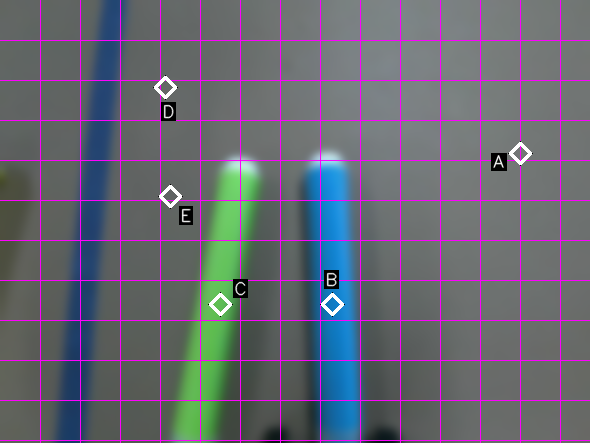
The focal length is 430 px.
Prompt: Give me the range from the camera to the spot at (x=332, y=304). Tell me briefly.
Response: About 14.3cm.

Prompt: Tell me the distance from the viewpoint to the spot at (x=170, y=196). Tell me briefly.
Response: The depth is 16.4cm.

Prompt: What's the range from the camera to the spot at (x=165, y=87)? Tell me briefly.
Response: The spot at (x=165, y=87) sits about 17.1cm away.

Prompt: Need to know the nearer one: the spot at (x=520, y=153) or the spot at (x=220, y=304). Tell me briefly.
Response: The nearer one is the spot at (x=220, y=304).

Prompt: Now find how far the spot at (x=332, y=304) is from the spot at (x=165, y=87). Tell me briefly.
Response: Close to 10.8cm.

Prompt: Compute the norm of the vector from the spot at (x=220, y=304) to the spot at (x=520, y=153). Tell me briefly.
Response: It's about 13.2cm.

